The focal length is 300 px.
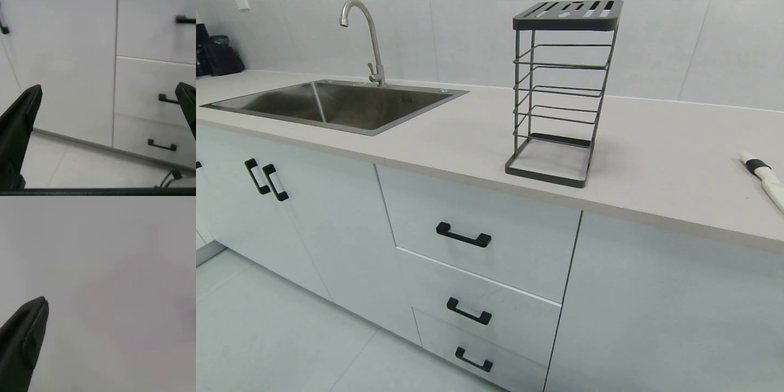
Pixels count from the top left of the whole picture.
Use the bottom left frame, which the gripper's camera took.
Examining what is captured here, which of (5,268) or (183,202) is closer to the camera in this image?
(183,202)

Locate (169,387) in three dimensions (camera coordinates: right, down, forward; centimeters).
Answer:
(7.6, 10.0, 30.6)

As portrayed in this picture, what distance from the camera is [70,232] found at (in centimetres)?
26.8

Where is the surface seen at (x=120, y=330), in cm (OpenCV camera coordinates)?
(2.3, 3.8, 30.4)

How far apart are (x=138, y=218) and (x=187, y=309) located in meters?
0.084

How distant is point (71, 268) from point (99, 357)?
0.118m

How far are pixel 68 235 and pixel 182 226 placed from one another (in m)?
0.107

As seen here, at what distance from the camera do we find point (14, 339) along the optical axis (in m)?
0.098

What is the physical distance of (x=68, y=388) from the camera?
43.6cm

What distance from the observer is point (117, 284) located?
270 millimetres

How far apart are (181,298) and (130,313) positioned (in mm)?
60

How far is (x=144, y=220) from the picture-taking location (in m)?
0.220

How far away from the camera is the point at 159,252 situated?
22.7 cm

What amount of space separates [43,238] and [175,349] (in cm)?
16.2

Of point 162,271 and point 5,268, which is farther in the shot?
point 5,268

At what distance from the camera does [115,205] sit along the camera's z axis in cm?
22.7

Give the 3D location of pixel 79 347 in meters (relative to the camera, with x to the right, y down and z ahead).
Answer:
(-0.022, 0.065, 0.362)

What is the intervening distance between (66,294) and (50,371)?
0.169m

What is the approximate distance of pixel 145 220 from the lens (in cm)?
21.9

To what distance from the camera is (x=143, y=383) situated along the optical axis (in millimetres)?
328
